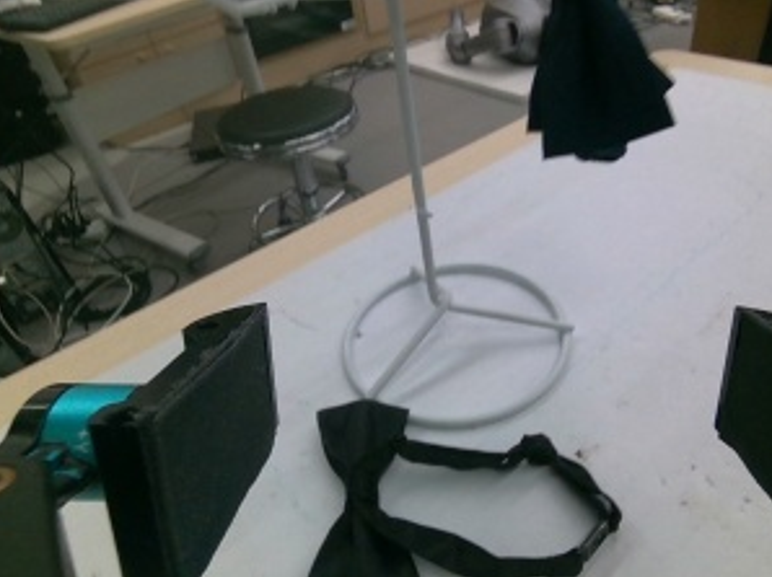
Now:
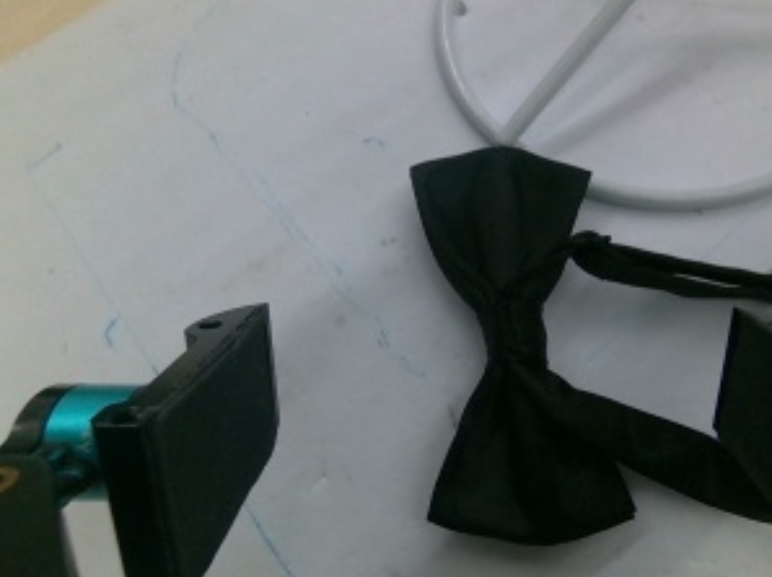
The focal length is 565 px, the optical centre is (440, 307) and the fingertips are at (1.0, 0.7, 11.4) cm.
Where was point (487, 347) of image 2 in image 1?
[345, 496]
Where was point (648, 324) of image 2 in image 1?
[440, 488]
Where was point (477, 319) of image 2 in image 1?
[343, 484]
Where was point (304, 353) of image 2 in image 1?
[251, 512]
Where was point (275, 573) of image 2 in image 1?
out of view
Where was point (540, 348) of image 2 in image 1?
[373, 494]
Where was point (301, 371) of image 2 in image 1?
[247, 522]
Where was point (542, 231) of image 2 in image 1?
[381, 438]
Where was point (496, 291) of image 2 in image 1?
[350, 465]
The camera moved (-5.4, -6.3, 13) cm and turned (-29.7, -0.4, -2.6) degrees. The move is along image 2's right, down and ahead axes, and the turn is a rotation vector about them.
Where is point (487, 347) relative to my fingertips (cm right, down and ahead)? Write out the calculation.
Same point in image 1: (345, 496)
Lens distortion: small
With the camera's turn undone = (345, 496) rotated by (29.7, 0.4, 2.6) degrees = (351, 191)
Disparity in y = 191 − 347 = -156 px
Pixels from centre = 191 − 307 = -116 px
Depth = (focal length × move down − pixels from centre × move ahead) / disparity = (565 × (-6.3) − (-116) × 13) / (-156) = (-3559.5 − (-1508)) / (-156) = -2051.5 / (-156) = 13.2 cm
Right of the camera = (x − centre x) × depth / focal length = (487 − 440) × 13.2 / 565 = 1.1 cm
Down from the camera = (y − centre y) × depth / focal length = (347 − 307) × 13.2 / 565 = 0.9 cm
Offset = (right, down, depth) − fingertips = (1.1, 0.9, 13.2) − (1.0, 0.7, 11.4) = (0.1, 0.2, 1.8) cm
Would the fingertips close on that exact spot? no
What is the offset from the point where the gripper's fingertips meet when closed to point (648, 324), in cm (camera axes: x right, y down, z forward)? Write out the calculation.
Same point in image 1: (440, 488)
Lens distortion: small
With the camera's turn undone = (440, 488) rotated by (29.7, 0.4, 2.6) degrees = (443, 188)
Disparity in x = 443 − 648 = -205 px
Pixels from centre = 443 − 440 = 3 px
Depth = (focal length × move right − pixels from centre × move ahead) / disparity = (565 × (-5.4) − 3 × 13) / (-205) = (-3051 − 39) / (-205) = -3090 / (-205) = 15.1 cm
Right of the camera = (x − centre x) × depth / focal length = (648 − 440) × 15.1 / 565 = 5.6 cm
Down from the camera = (y − centre y) × depth / focal length = (324 − 307) × 15.1 / 565 = 0.5 cm
Offset = (right, down, depth) − fingertips = (5.6, 0.5, 15.1) − (1.0, 0.7, 11.4) = (4.6, -0.2, 3.7) cm
Would the fingertips close on that exact spot? no
